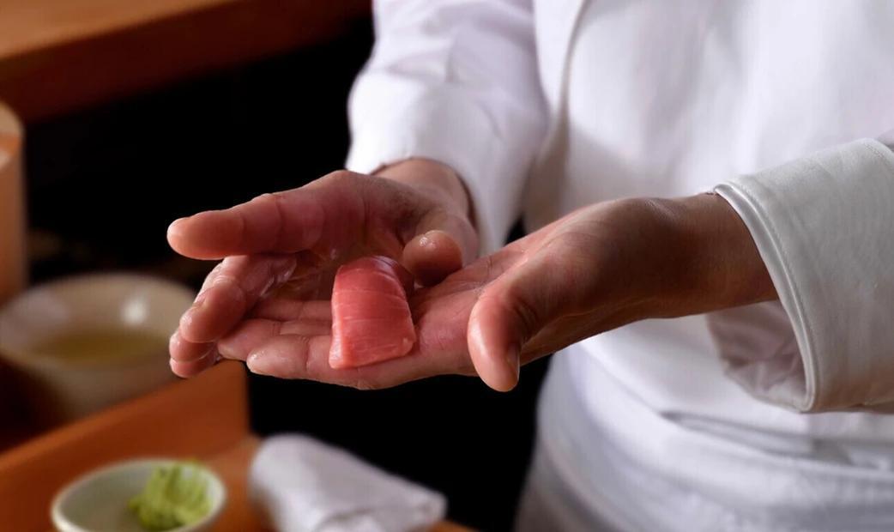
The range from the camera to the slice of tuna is 75 cm.
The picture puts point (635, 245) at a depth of 72 cm.
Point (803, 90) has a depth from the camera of 83 cm.
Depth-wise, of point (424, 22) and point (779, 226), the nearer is point (779, 226).
